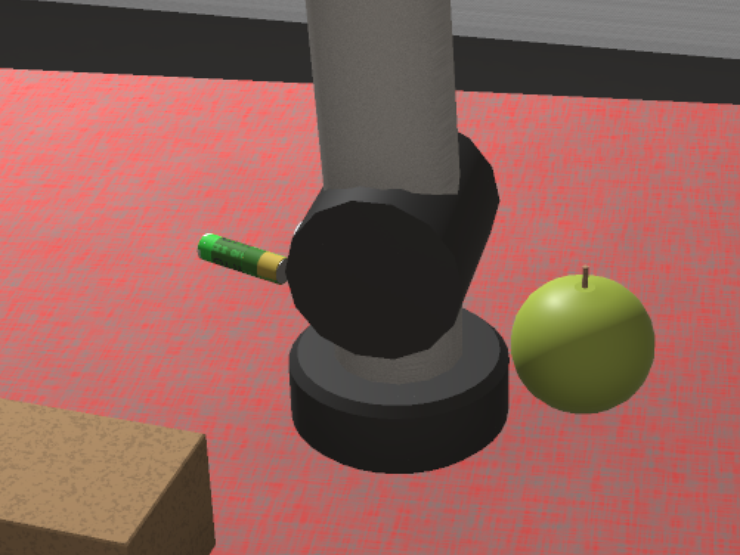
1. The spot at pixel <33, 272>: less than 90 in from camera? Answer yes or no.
Yes.
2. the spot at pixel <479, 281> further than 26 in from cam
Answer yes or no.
Yes.
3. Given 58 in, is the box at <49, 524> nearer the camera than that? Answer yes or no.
Yes.
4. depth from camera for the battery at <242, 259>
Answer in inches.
Maybe 34.8 in.
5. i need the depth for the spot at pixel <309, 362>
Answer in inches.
Close to 29.7 in.
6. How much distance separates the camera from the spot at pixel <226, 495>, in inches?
Depth: 28.9 in.
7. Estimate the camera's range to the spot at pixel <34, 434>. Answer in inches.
26.7 in or so.
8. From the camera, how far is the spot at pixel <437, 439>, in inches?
It's about 28.8 in away.
